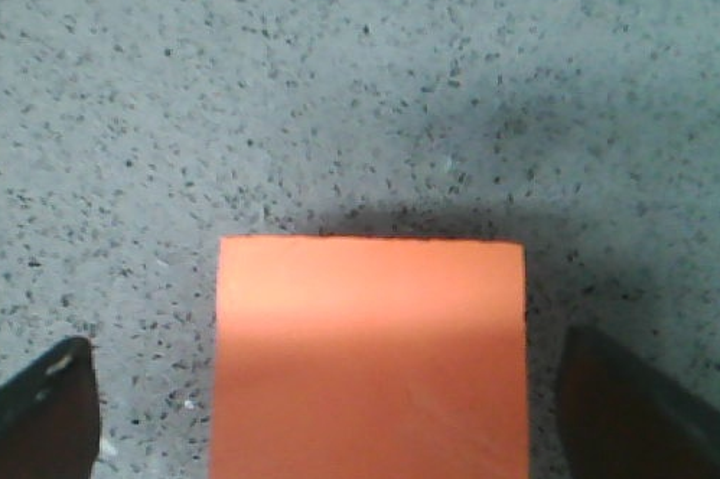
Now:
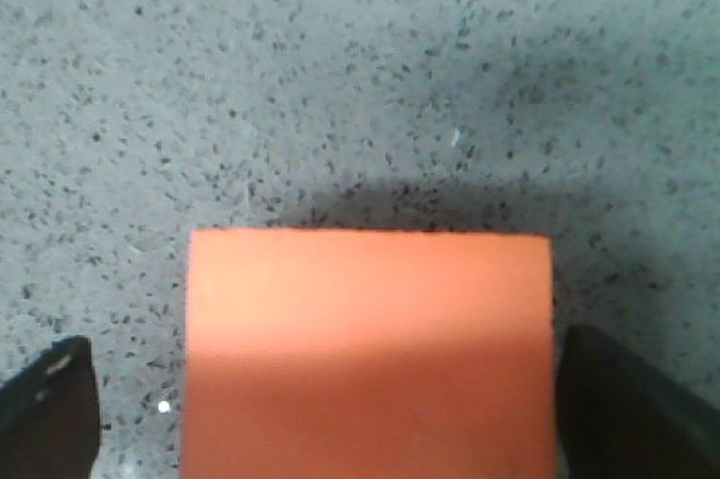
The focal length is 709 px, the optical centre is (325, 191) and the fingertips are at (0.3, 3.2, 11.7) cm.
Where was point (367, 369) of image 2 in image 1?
[369, 352]
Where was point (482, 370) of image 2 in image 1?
[466, 353]
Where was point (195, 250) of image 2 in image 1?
[224, 252]
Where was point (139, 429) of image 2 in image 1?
[164, 424]
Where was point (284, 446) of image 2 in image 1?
[298, 418]
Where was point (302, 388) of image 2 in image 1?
[313, 369]
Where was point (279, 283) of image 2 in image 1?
[294, 281]
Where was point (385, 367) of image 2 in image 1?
[384, 350]
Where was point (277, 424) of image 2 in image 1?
[292, 400]
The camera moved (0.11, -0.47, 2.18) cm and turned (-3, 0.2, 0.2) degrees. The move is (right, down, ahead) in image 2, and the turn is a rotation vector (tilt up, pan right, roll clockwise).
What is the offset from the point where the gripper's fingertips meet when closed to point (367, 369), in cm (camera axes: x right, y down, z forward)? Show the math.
In image 1: (369, 352)
Lens distortion: small
With the camera's turn undone = (369, 352) rotated by (3, -0.2, -0.2) degrees = (367, 313)
Parallax in y = 313 − 369 = -56 px
Pixels from centre = 313 − 191 = 122 px
Depth = (focal length × move down − pixels from centre × move ahead) / parallax = (709 × (-0.47) − 122 × 2.18) / (-56) = (-333.23 − 265.96) / (-56) = -599.19 / (-56) = 10.7 cm
Right of the camera = (x − centre x) × depth / focal length = (367 − 325) × 10.7 / 709 = 0.6 cm
Down from the camera = (y − centre y) × depth / focal length = (369 − 191) × 10.7 / 709 = 2.7 cm
From the fingertips = (right, down, depth) − fingertips = (0.6, 2.7, 10.7) − (0.3, 3.2, 11.7) = (0.3, -0.5, -1.0) cm
Would the fingertips close on that exact spot? yes
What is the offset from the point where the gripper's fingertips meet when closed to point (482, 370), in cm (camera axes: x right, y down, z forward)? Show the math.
In image 1: (466, 353)
Lens distortion: small
With the camera's turn undone = (466, 353) rotated by (3, -0.2, -0.2) degrees = (462, 314)
Parallax in y = 314 − 370 = -56 px
Pixels from centre = 314 − 191 = 123 px
Depth = (focal length × move down − pixels from centre × move ahead) / parallax = (709 × (-0.47) − 123 × 2.18) / (-56) = (-333.23 − 268.14) / (-56) = -601.37 / (-56) = 10.7 cm
Right of the camera = (x − centre x) × depth / focal length = (482 − 325) × 10.7 / 709 = 2.4 cm
Down from the camera = (y − centre y) × depth / focal length = (370 − 191) × 10.7 / 709 = 2.7 cm
From the fingertips = (right, down, depth) − fingertips = (2.4, 2.7, 10.7) − (0.3, 3.2, 11.7) = (2.1, -0.5, -1.0) cm
Would the fingertips close on that exact spot? maybe
